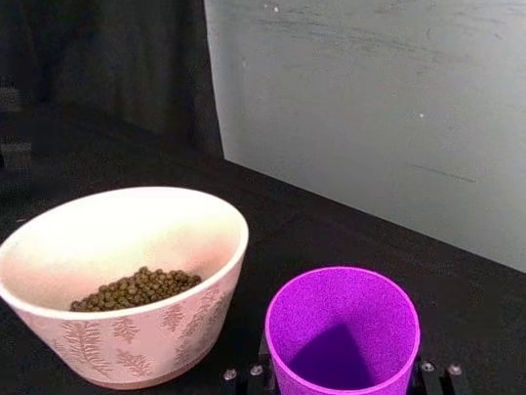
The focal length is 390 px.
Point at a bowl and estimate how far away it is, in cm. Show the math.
Pixel: (92, 241)
Edges: (124, 189), (124, 388)
Apparent size = 388 - 189 = 199 px
True size ≈ 13.1 cm
Depth = focal length · true size / apparent size = 390 · 13.1 / 199 = 25.7 cm
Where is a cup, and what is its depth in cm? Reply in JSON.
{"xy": [343, 332], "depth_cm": 16.2}
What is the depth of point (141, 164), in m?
0.507
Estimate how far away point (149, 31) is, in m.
0.774
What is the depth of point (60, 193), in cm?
44.0
